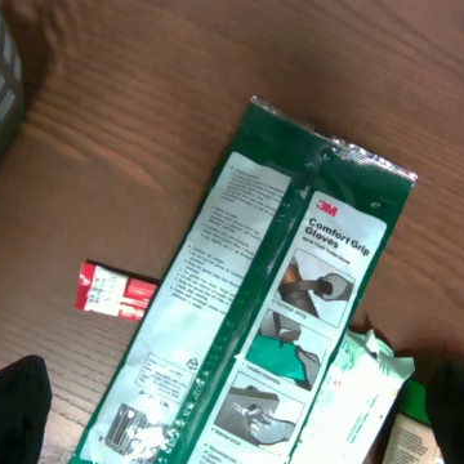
In gripper coordinates, the offset from the fingertips to the green glove package at 208,401 is eighteen millimetres left, one hundred fifty-five millimetres down and one hundred thirty-four millimetres forward.
The left/right gap between the gripper fingers and the small red packet at 116,291 measures eighty-five millimetres left.
Measured along the approach axis, the fingertips are short of the small red packet at 116,291 by one hundred eighty-two millimetres.
